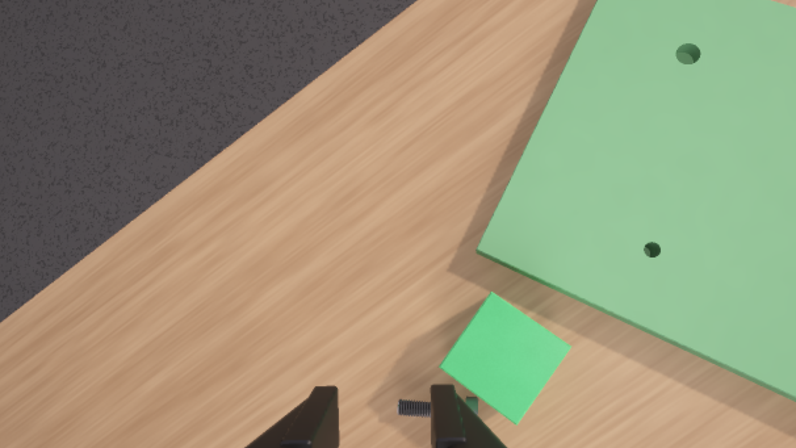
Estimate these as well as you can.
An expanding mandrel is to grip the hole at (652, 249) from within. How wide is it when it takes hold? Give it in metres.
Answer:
0.007 m.
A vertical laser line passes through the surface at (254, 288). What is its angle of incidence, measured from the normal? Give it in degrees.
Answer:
0 degrees.
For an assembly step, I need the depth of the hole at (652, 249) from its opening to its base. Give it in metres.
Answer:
0.013 m.
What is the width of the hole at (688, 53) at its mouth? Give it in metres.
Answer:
0.011 m.
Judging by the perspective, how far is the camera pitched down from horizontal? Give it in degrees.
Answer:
73 degrees.
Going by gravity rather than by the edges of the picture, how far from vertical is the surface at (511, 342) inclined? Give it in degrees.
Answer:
90 degrees.
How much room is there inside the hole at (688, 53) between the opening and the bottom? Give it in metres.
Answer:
0.007 m.
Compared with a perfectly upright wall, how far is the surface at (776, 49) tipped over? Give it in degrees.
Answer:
90 degrees.
